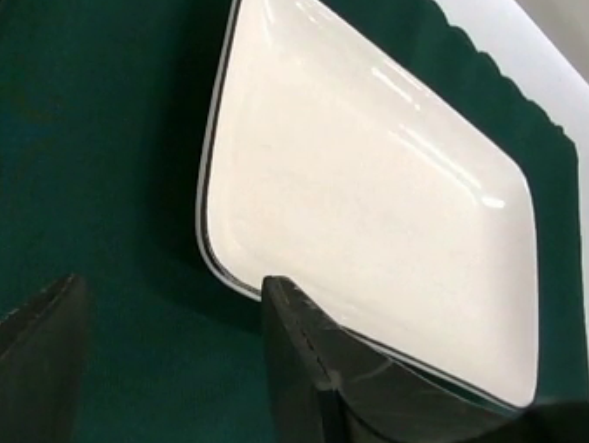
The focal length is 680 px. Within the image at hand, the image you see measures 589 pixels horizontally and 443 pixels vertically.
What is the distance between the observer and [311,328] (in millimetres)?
113

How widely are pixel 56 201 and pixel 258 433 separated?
4.82 inches

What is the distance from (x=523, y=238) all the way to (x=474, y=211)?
40 millimetres

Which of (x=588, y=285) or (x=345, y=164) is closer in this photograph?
(x=345, y=164)

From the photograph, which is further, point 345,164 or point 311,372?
point 345,164

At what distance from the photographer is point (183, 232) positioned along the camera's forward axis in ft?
0.891

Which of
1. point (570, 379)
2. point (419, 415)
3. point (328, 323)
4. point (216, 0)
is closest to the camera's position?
point (419, 415)

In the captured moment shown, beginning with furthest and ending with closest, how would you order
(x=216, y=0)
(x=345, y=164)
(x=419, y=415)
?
(x=345, y=164), (x=216, y=0), (x=419, y=415)

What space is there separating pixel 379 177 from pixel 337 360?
0.896 feet

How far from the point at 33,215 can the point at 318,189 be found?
14.4 cm

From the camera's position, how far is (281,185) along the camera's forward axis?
0.308 m

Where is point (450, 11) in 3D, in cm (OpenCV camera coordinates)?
(11.3, -15.4, 51.5)

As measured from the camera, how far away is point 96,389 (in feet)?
0.743

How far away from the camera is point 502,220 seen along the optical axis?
43.0cm

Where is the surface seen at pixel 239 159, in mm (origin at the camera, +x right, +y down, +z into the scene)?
(-24, -26, 288)

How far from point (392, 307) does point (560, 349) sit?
0.636 feet

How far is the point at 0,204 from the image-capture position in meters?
0.214

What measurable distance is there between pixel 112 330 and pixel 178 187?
0.067 meters

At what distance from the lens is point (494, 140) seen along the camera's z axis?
496mm

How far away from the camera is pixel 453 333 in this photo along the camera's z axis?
369 mm

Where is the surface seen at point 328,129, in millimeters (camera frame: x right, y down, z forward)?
(16, -45, 342)

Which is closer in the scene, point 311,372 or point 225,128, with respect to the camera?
point 311,372

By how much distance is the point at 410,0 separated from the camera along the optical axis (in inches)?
18.11
